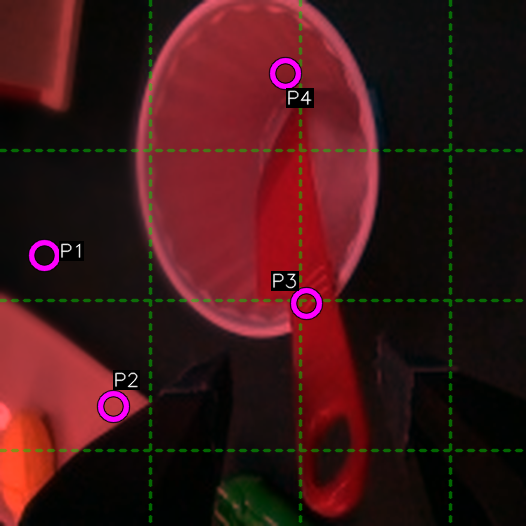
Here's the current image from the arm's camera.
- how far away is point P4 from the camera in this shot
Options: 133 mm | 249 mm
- 249 mm
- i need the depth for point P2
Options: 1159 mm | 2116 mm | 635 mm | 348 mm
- 348 mm
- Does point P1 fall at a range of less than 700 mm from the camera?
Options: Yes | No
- Yes
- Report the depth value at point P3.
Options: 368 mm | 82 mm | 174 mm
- 174 mm
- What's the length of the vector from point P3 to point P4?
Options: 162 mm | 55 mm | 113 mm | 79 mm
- 113 mm
